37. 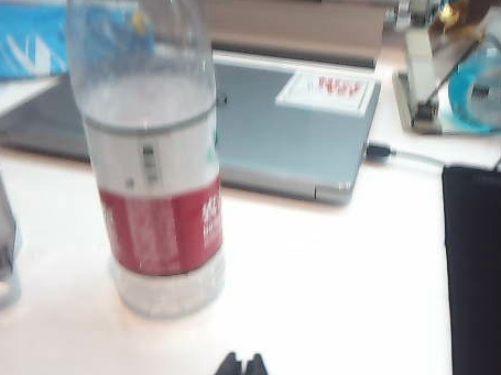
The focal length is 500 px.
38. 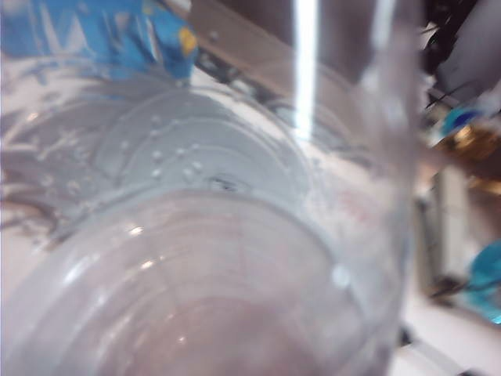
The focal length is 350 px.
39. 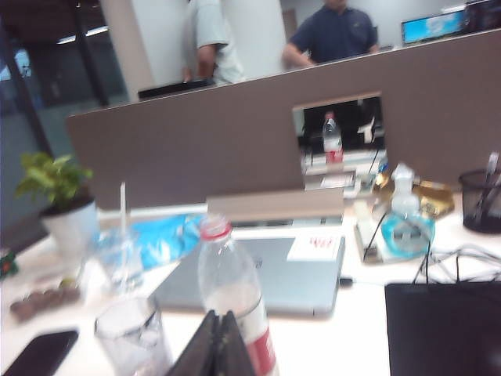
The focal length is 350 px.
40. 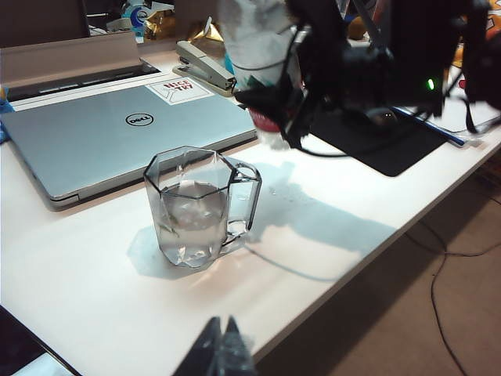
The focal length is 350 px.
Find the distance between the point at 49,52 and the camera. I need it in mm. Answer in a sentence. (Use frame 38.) The camera is 359 millimetres from the point at 49,52.
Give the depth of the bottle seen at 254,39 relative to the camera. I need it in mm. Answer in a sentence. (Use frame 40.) That's 322 millimetres.
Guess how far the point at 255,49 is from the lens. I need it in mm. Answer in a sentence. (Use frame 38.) I'd estimate 526 millimetres.
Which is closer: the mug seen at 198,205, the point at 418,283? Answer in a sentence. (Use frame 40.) The mug seen at 198,205 is closer.
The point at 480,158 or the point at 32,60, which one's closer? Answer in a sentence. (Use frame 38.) Pretty sure it's the point at 32,60.
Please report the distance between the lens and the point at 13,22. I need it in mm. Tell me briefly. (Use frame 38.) Around 362 millimetres.
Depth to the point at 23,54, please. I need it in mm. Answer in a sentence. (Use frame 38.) The depth is 346 millimetres.
